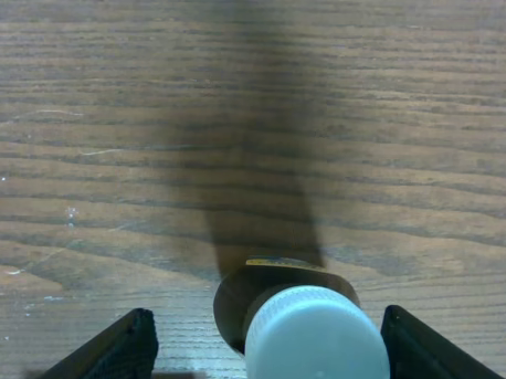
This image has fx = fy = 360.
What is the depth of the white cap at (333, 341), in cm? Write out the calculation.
Actual size ≈ 2.8 cm
Edge pixels: (246, 341), (382, 341)
Size in pixels = 382 - 246 = 136 px
Distance from the camera = focal length * actual size / size in pixels = 360 * 2.8 / 136 = 7.4 cm
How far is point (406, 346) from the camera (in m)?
0.081
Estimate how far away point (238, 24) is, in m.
0.195
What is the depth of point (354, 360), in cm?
7.2
